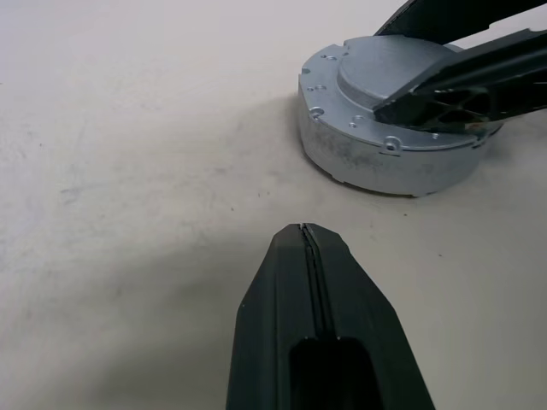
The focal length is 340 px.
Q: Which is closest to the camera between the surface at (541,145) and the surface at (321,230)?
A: surface at (321,230)
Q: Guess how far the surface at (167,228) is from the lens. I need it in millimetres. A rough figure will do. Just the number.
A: 138
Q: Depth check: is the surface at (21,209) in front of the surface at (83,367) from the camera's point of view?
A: no
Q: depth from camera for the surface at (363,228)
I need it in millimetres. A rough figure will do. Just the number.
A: 140
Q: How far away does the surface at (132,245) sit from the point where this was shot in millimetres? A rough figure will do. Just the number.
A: 132
